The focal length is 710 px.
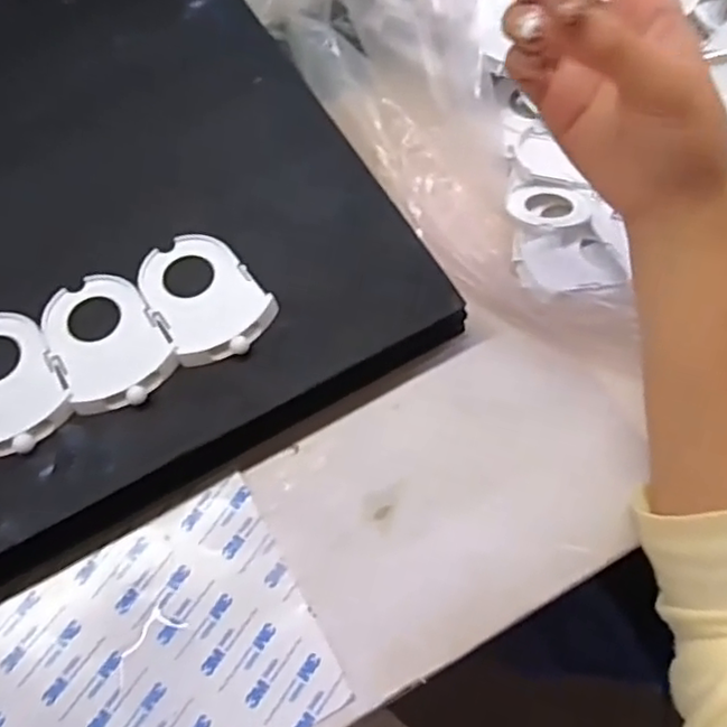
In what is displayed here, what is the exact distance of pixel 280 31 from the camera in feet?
1.70

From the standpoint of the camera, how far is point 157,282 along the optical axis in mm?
397

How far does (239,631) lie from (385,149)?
29.8cm

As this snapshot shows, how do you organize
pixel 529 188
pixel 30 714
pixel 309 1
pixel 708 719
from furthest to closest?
pixel 309 1 → pixel 529 188 → pixel 30 714 → pixel 708 719

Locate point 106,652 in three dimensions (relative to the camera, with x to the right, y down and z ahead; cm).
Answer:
(-13.0, 14.7, 35.9)

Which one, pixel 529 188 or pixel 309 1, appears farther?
pixel 309 1

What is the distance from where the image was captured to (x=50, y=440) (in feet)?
1.19

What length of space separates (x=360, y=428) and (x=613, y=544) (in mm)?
151

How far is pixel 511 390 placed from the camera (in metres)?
0.40

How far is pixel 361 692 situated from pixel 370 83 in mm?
368

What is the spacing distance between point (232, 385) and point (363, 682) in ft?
0.54

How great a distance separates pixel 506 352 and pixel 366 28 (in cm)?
24.9

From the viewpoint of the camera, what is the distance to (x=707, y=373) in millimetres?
342

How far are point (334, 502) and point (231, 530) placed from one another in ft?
0.19

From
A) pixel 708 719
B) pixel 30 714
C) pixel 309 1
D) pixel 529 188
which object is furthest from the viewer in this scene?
pixel 309 1

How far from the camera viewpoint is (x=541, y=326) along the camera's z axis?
1.326 feet

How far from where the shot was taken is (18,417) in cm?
36.1

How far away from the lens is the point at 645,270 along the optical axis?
0.34m

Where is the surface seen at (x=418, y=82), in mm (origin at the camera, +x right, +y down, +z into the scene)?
(36, -185, 466)

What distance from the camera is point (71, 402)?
36.4cm

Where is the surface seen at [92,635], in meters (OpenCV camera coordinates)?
(-0.138, 0.139, 0.362)

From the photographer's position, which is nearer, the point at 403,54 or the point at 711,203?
the point at 711,203

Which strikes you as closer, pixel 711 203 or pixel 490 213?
pixel 711 203
